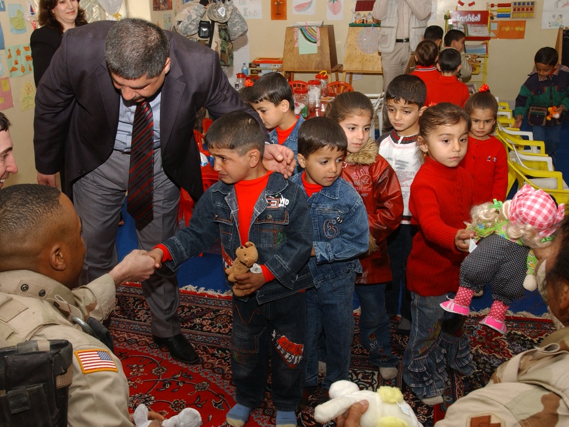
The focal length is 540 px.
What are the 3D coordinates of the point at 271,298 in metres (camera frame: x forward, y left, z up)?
(2.29, 0.06, -0.36)

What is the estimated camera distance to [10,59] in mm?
4971

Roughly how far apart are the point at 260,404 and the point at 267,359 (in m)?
0.33

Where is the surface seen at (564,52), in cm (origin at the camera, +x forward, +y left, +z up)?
(916, -476, 273)

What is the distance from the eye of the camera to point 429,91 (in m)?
4.77

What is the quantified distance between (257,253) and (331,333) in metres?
0.60

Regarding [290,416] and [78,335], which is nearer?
[78,335]

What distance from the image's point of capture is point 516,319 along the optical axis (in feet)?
11.3

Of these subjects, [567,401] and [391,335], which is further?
[391,335]

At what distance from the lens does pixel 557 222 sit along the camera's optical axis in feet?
5.72

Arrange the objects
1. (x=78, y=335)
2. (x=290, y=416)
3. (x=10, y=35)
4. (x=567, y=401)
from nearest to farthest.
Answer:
(x=567, y=401) < (x=78, y=335) < (x=290, y=416) < (x=10, y=35)

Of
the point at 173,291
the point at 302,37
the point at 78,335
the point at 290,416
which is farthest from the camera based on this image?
the point at 302,37

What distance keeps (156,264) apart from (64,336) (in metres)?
0.87

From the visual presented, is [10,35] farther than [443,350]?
Yes

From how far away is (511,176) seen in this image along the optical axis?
4.83 meters

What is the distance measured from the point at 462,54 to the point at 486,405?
283 inches

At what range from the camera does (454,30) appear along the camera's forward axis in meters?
6.72

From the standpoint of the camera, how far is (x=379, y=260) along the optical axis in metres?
2.71

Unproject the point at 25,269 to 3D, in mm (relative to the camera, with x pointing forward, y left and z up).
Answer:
(1453, 706, -153)

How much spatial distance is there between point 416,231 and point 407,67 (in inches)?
147

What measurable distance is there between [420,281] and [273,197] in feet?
2.94

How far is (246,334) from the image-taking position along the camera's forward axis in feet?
7.91

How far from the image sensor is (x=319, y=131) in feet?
7.69
